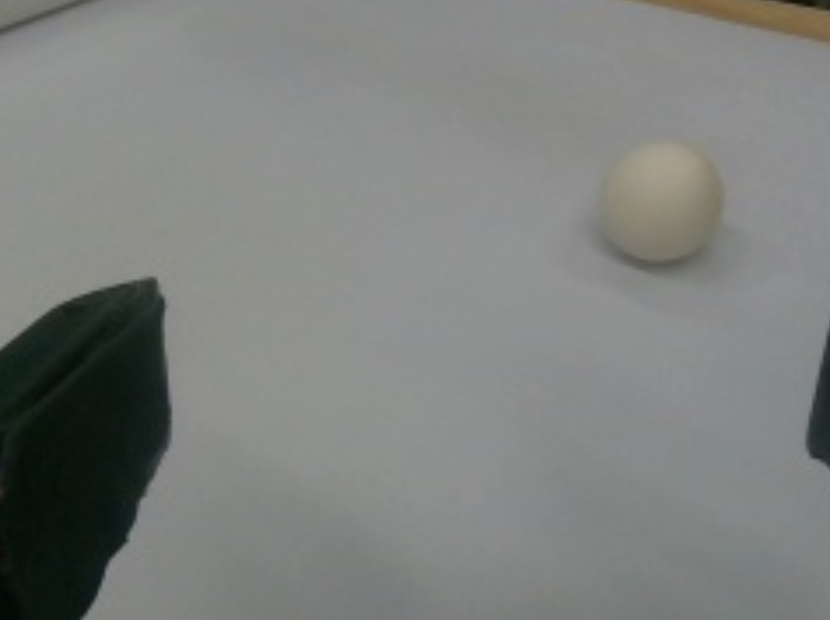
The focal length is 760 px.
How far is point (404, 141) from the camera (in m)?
0.333
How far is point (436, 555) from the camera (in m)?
0.187
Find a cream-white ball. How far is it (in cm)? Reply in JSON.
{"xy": [663, 183], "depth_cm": 24.2}
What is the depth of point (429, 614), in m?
0.176
